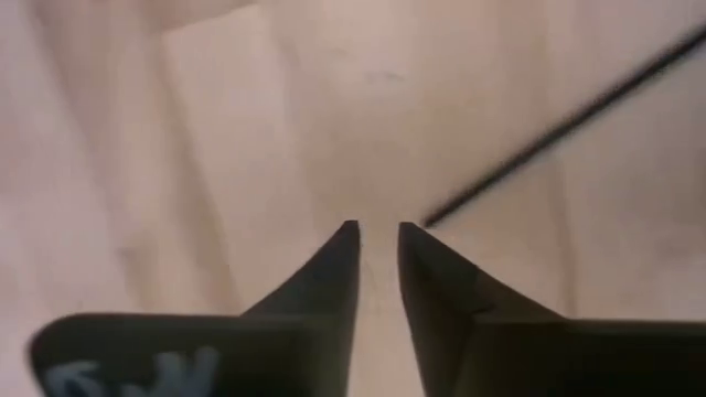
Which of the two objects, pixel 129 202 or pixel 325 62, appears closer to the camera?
pixel 325 62

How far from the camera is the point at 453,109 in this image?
13.1 cm

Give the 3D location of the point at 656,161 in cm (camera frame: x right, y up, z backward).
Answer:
(10.8, 1.4, -12.5)

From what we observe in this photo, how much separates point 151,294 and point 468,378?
0.16m

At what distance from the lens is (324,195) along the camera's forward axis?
0.14m

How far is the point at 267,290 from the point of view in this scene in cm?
15.7

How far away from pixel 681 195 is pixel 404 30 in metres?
0.12

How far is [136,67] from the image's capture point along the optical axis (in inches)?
5.67

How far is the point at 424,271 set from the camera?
0.256 feet

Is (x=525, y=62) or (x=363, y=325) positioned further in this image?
(x=363, y=325)

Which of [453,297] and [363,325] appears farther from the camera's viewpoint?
[363,325]

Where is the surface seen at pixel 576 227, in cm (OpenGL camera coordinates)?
(8.5, -1.0, -13.3)

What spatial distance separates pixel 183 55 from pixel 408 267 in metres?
0.12

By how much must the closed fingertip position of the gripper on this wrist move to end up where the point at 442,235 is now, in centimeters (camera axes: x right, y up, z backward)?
(2.6, 0.5, -3.2)

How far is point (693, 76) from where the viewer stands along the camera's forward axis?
11.8 centimetres

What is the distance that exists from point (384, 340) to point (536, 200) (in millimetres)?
84

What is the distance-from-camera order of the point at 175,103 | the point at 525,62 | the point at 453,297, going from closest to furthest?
the point at 453,297, the point at 525,62, the point at 175,103

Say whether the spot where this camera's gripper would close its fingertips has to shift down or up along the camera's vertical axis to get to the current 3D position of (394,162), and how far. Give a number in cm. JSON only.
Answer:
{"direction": "up", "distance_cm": 3.3}

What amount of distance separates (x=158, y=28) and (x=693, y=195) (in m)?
0.21

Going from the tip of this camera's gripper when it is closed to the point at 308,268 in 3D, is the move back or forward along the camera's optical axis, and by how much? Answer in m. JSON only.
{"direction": "back", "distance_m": 0.036}

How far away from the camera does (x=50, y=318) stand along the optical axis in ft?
0.58

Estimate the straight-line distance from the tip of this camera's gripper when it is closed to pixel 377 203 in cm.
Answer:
3.7

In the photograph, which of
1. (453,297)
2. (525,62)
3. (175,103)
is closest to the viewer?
(453,297)

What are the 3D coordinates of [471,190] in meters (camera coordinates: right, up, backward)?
(0.046, 0.004, -0.136)

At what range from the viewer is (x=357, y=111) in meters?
0.14

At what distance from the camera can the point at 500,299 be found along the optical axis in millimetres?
63
